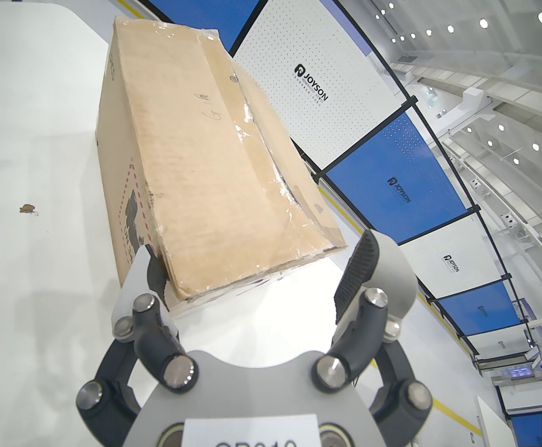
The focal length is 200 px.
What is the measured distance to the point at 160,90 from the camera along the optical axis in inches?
8.28

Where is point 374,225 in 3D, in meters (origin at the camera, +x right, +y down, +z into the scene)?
(1.508, 0.006, 2.772)

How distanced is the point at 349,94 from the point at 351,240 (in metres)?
1.50

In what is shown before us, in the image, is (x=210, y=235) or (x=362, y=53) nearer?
(x=210, y=235)

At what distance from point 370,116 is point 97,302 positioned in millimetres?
2442

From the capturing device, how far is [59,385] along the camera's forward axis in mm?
178

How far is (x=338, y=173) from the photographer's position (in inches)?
96.15

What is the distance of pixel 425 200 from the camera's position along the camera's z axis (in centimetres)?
235.5

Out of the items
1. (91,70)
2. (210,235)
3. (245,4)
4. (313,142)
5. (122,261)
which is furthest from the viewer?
(313,142)

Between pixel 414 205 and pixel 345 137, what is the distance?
1.22m

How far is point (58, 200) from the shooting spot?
0.808 ft

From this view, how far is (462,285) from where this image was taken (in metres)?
3.02

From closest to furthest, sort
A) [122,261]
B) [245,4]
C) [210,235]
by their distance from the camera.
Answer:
[210,235], [122,261], [245,4]

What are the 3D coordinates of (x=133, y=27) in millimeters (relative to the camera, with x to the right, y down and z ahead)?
(-157, -241, 224)

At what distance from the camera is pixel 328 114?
2.06 m

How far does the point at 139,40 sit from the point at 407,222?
3.13m

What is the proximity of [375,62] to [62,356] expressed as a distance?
246.3 centimetres

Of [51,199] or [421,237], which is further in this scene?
[421,237]

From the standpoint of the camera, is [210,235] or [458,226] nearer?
[210,235]

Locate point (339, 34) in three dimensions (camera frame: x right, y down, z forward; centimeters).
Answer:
(64.3, -163.5, 161.9)

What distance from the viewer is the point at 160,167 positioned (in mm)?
179

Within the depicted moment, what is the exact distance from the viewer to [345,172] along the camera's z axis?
2.40m

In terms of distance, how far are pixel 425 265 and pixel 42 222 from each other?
3.85 meters
